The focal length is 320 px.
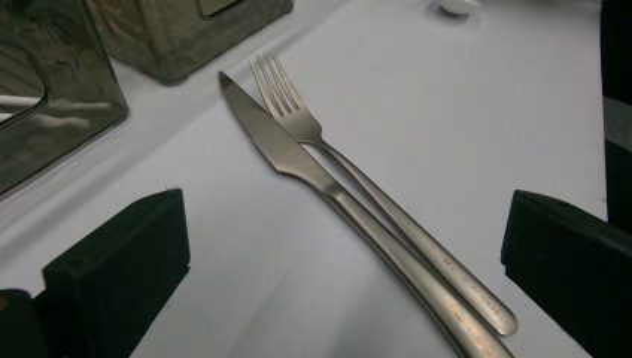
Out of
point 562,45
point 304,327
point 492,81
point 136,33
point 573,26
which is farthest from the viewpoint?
point 573,26

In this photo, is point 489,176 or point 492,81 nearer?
point 489,176

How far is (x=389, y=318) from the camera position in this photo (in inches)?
5.32

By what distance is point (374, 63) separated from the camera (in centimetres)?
25.1

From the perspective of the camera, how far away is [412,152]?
196 millimetres

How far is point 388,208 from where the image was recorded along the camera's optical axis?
0.17 m

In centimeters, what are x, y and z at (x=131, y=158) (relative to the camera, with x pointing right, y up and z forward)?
(-9.9, 1.1, 17.3)

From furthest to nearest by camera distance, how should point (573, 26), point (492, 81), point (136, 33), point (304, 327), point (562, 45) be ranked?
point (573, 26)
point (562, 45)
point (492, 81)
point (136, 33)
point (304, 327)

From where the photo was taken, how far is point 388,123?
0.21 m

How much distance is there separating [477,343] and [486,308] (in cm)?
1.8

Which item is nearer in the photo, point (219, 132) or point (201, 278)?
point (201, 278)

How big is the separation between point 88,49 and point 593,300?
0.678ft

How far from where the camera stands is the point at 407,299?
5.56 inches

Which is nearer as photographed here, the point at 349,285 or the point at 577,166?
the point at 349,285

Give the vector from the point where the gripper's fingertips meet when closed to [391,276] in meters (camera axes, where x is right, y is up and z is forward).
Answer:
(0.025, -0.037, 0.033)

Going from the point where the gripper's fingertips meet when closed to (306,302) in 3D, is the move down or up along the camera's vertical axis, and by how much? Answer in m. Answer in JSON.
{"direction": "down", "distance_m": 0.044}

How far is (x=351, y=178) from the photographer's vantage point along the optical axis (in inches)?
7.05

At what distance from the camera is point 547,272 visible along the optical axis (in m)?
0.07

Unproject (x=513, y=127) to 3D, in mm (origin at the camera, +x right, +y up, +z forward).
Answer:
(135, 35, 220)

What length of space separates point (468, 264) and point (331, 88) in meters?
0.14

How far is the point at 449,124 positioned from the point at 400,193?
0.07m

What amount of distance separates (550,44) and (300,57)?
0.24m

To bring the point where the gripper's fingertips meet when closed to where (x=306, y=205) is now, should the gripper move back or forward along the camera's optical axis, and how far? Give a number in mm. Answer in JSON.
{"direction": "forward", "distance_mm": 52}

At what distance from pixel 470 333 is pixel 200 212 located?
5.12 inches

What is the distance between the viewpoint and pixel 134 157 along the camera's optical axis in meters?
0.17

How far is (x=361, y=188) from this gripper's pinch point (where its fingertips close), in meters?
0.06

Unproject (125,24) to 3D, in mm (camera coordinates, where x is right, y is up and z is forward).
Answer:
(-112, 91, 189)
